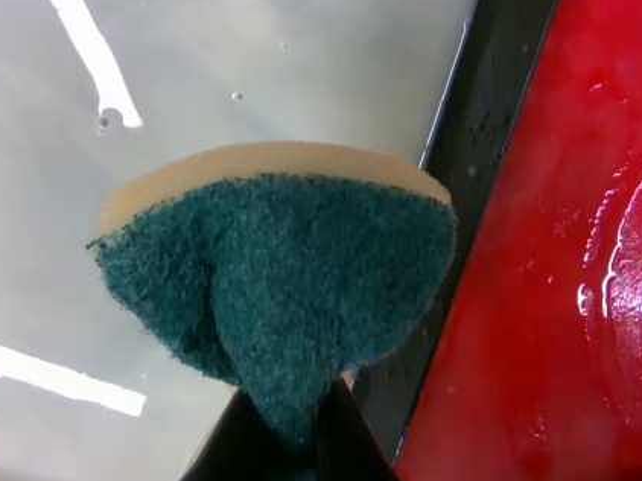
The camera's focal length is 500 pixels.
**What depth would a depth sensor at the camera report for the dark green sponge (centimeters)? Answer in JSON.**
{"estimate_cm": 7}

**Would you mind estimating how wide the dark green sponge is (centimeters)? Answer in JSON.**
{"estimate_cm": 4}

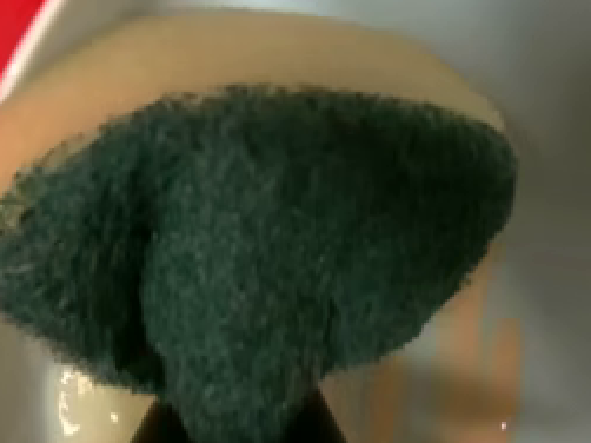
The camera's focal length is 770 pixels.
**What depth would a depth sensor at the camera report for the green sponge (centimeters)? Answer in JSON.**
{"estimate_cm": 7}

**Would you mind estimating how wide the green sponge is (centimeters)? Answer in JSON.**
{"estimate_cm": 4}

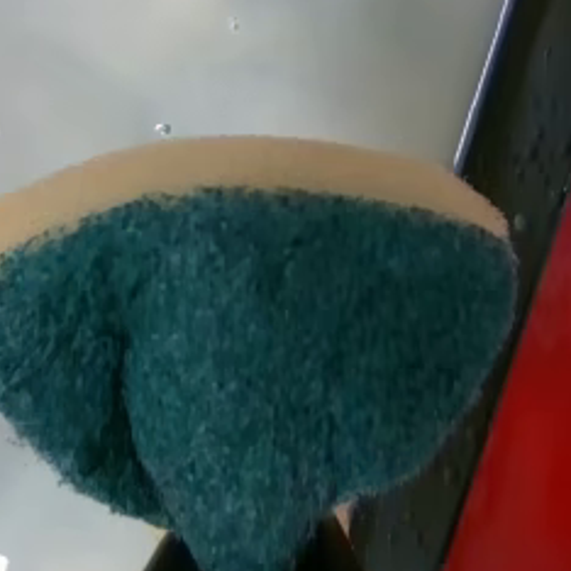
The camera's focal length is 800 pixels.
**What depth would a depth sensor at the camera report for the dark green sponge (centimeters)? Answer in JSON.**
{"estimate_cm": 7}

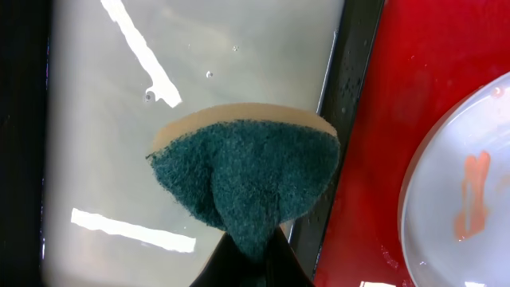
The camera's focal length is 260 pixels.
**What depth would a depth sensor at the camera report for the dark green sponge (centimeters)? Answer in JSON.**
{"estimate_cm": 7}

